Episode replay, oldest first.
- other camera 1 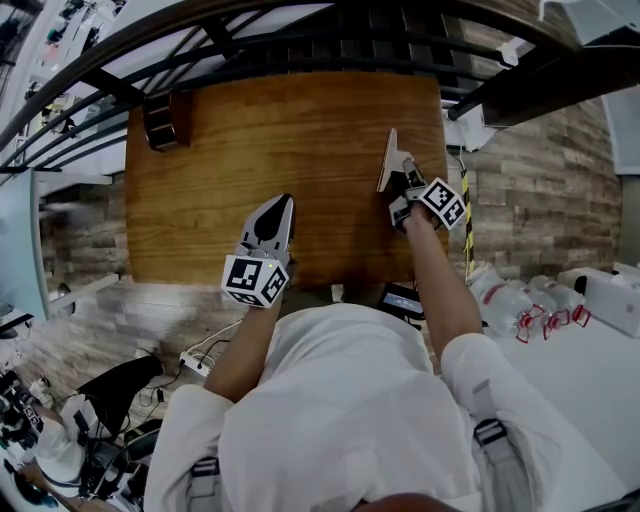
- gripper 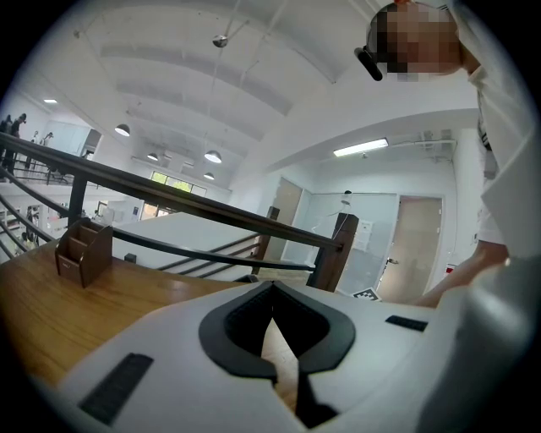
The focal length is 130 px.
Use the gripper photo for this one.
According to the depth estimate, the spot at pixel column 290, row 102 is 246 cm from the camera.
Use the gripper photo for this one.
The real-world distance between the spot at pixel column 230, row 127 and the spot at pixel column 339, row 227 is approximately 431 cm.
